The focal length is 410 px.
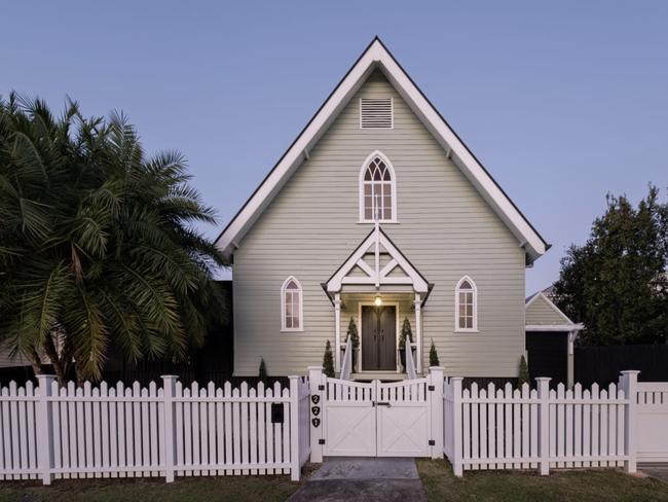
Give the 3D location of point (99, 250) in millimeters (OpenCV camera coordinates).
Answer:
(-4813, -11, 8453)

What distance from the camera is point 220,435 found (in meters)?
7.10

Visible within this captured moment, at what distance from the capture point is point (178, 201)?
33.7 ft

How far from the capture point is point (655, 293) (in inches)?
923

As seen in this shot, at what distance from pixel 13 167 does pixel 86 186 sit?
1416 mm

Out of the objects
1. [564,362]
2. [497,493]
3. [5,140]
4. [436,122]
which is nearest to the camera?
[497,493]

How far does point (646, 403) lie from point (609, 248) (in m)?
19.7

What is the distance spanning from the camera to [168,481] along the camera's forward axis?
699 cm

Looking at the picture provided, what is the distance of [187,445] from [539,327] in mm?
13042

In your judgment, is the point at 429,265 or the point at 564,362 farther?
the point at 564,362

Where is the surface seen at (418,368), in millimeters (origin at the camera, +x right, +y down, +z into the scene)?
(2443, 3390, 11883)

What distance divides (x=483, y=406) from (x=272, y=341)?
288 inches

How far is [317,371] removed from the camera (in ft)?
25.9

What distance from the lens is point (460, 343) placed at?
507 inches

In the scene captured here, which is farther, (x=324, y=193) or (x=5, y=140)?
(x=324, y=193)

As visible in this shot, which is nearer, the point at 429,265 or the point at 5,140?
the point at 5,140

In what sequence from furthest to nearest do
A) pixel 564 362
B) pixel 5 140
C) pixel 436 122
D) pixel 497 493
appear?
pixel 564 362, pixel 436 122, pixel 5 140, pixel 497 493

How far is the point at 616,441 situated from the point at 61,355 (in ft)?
37.5

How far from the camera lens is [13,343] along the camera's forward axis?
7.79 metres

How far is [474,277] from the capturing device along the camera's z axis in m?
12.9

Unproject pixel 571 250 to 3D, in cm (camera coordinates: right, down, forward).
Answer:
(1884, -4, 3266)

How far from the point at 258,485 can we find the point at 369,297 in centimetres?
731

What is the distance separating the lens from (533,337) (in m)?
15.7
